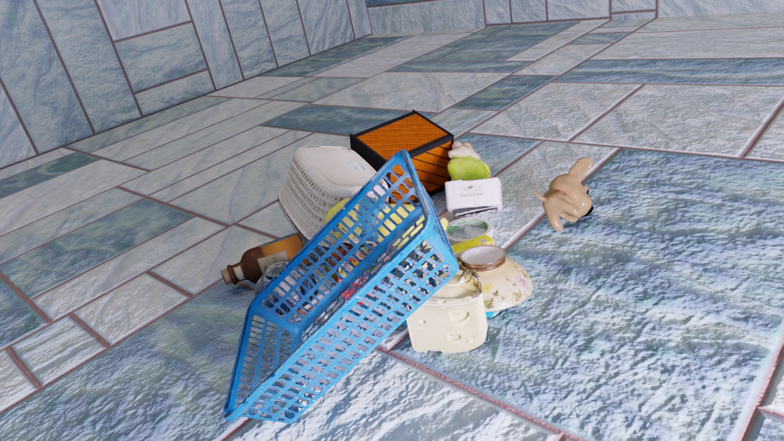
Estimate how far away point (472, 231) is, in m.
1.051
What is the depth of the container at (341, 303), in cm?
75.7
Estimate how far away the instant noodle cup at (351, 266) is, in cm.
95.9
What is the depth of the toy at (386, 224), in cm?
96.5
